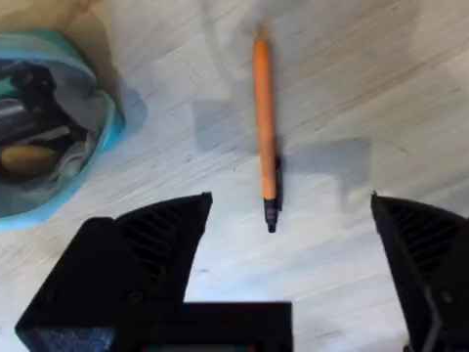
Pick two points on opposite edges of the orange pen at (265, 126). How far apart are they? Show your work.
Physical span ≈ 15.1 cm
Edges: (258, 27), (274, 231)
Span in the image = √((274 - 258)² + (231 - 27)²) = 205 px
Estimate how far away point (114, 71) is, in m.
0.24
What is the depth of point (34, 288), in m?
0.35
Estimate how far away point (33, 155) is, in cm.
23.9
